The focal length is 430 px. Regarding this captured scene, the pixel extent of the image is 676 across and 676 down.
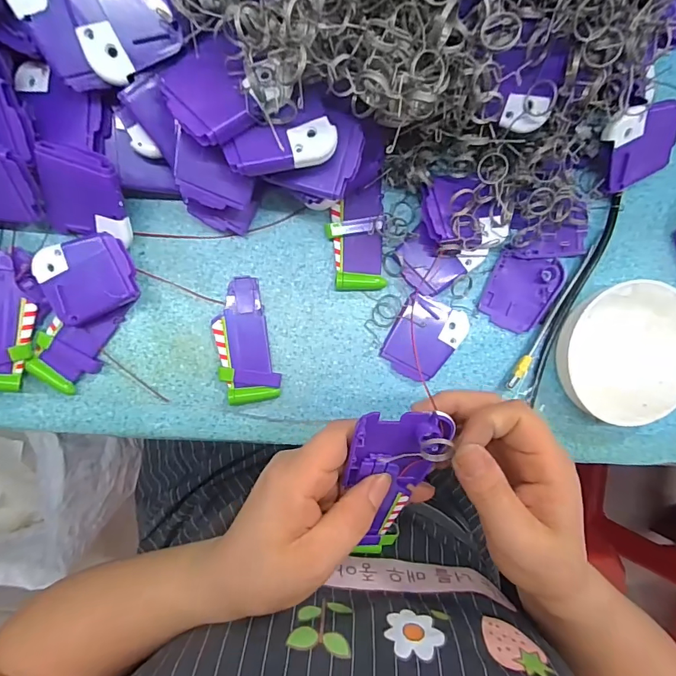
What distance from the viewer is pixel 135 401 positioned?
1.044 feet

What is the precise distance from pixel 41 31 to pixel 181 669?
1.128 ft

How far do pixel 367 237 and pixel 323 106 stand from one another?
0.093m

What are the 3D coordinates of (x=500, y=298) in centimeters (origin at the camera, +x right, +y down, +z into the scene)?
(12.6, -2.8, 33.3)

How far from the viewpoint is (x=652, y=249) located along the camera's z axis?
34.2cm

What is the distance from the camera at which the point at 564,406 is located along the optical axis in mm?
336

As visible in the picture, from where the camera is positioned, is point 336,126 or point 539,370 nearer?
point 336,126

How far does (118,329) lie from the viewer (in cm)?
31.6

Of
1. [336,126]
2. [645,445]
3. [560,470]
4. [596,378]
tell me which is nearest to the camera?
[560,470]

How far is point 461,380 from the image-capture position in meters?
0.335

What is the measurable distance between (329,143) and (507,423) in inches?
7.23

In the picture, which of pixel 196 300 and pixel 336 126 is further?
pixel 196 300

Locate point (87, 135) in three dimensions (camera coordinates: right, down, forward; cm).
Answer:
(-15.0, -12.0, 27.7)

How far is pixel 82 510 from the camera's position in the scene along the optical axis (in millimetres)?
648

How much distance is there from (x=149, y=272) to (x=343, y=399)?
0.168 meters

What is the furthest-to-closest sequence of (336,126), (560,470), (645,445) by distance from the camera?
(645,445), (336,126), (560,470)

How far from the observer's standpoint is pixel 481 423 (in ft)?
0.720

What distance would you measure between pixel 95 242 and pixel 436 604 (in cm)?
32.5

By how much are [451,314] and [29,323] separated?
29.8 cm

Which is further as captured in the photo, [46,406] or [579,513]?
[46,406]

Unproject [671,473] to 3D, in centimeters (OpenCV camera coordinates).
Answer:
(86.3, 35.3, 105.5)

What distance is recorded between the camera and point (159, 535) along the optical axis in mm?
442

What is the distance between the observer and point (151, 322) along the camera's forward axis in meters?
0.320
